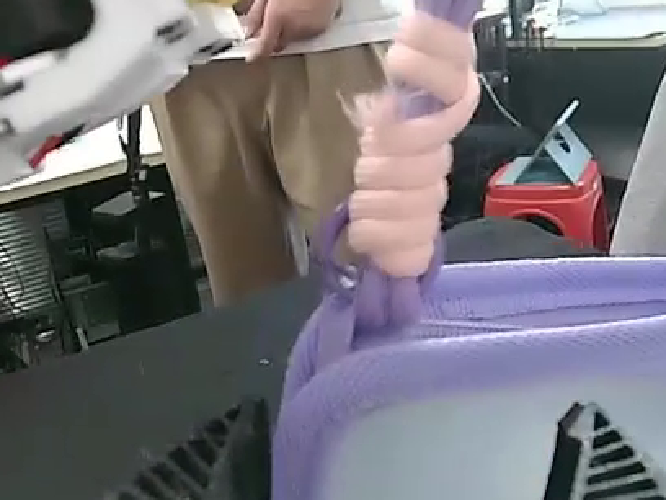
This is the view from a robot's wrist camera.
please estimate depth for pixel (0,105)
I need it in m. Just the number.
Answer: 0.110
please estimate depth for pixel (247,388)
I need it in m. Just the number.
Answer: 0.579
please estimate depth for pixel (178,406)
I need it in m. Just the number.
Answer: 0.571
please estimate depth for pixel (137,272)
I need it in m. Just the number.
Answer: 1.579
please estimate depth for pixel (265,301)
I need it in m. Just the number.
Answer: 0.731
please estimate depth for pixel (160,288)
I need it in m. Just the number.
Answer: 1.587
